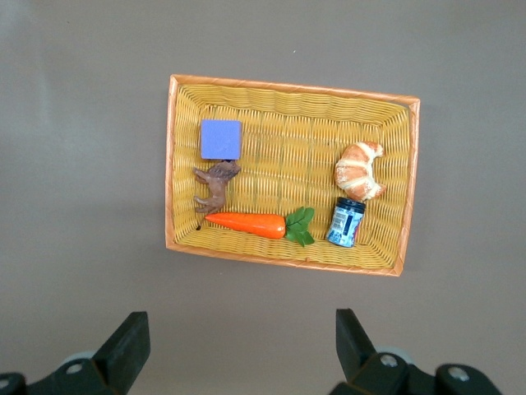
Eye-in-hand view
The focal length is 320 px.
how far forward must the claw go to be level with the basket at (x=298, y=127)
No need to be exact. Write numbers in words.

forty-one centimetres

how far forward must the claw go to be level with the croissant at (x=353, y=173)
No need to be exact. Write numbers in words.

thirty-six centimetres

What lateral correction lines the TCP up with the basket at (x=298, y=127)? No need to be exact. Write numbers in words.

seven centimetres to the right

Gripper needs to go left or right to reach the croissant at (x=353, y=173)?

right

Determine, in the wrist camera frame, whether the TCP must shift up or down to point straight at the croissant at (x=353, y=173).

up

